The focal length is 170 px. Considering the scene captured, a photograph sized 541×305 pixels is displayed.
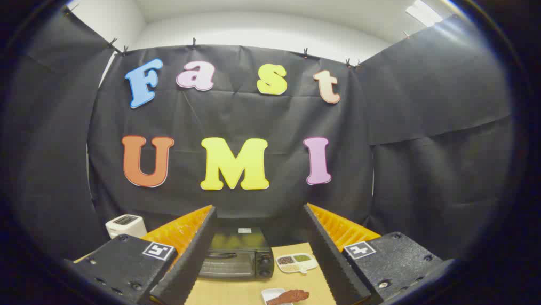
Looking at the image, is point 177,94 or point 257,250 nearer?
point 257,250

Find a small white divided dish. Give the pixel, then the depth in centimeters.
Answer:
[296, 262], 59.2 centimeters

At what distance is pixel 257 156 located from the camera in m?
0.892

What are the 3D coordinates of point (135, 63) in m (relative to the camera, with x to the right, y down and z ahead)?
(-0.919, -0.672, 0.727)

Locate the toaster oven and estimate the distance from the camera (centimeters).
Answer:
(235, 255), 41.3 centimeters

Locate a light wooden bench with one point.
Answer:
(239, 297)

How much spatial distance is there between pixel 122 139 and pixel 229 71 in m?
0.797

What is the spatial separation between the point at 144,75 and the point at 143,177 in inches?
28.59

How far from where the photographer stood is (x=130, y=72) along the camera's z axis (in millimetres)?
717

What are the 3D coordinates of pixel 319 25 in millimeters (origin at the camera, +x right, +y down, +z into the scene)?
(575, -1570, 1318)

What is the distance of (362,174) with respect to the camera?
991mm

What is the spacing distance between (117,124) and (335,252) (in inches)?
44.59

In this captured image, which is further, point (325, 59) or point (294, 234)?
point (325, 59)

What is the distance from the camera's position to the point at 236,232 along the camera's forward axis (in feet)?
1.958

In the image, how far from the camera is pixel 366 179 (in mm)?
991

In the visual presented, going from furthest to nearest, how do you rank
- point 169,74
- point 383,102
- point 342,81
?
1. point 342,81
2. point 383,102
3. point 169,74

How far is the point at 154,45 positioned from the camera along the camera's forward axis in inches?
31.93

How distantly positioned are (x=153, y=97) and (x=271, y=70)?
0.761 meters

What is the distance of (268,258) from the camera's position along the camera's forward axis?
1.379 feet

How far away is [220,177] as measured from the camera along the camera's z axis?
0.828 metres

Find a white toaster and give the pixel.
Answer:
[126,225]
